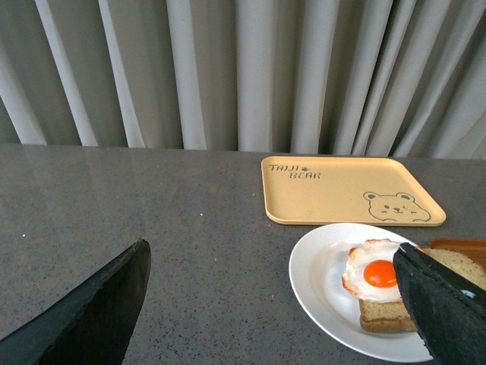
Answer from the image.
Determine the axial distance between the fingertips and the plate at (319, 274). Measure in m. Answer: 0.206
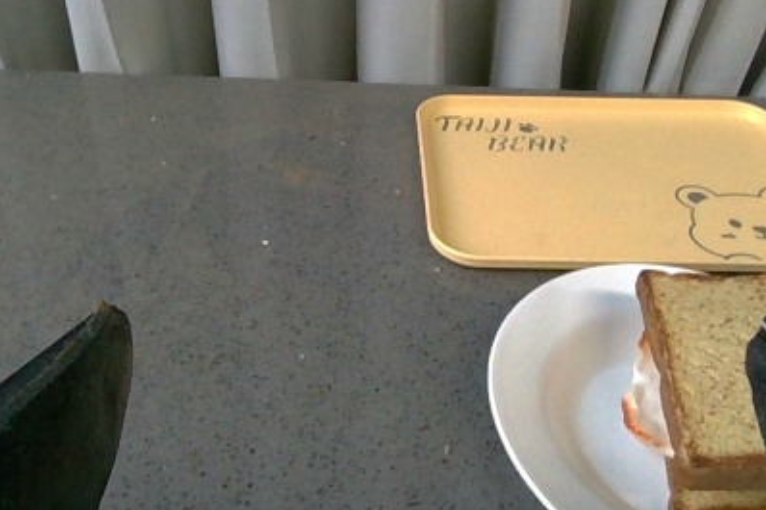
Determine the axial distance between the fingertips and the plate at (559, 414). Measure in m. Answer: 0.190
